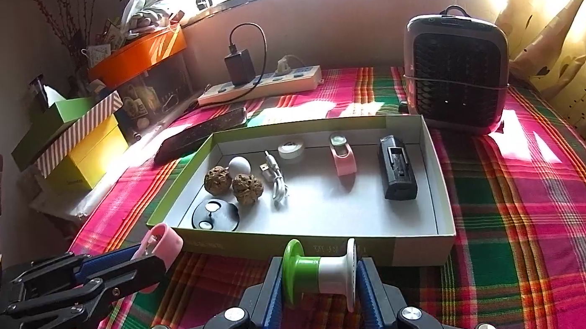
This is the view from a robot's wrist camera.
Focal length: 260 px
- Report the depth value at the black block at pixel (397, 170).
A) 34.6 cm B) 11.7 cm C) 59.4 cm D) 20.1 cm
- D
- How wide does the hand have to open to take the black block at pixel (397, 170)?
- 2.5 cm
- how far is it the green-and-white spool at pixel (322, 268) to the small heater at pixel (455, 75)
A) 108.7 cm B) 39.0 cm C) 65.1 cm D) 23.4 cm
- D
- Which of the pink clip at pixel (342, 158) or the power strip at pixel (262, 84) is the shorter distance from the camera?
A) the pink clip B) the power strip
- A
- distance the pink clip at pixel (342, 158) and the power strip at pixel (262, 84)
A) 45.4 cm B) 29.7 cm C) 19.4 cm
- B
